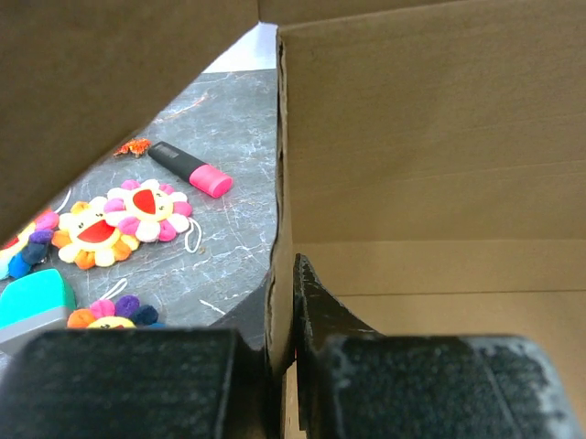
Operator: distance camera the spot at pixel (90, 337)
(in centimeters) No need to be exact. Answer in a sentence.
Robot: The spot at pixel (90, 337) lies at roughly 3 cm from the camera.
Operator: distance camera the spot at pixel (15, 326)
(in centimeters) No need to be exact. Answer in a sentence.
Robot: The spot at pixel (15, 326) lies at roughly 23 cm from the camera.
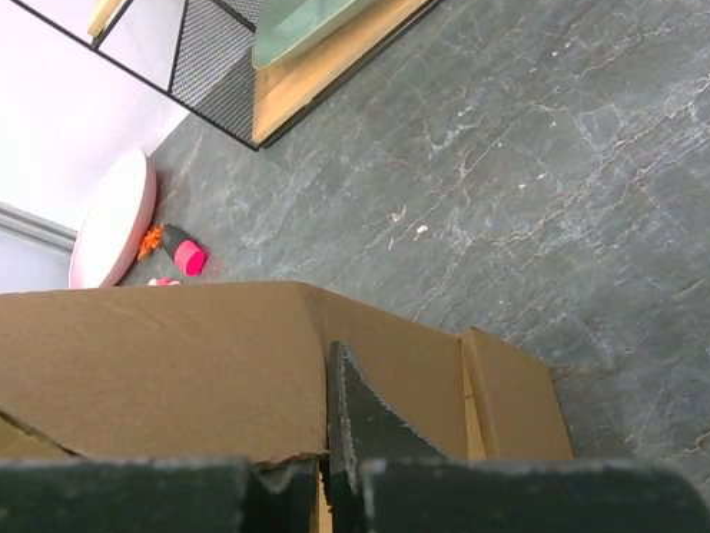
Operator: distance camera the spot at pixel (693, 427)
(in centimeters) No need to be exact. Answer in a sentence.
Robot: The spot at pixel (693, 427) lies at roughly 20 cm from the camera.
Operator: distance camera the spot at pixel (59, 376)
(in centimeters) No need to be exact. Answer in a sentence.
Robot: The spot at pixel (59, 376) lies at roughly 8 cm from the camera.
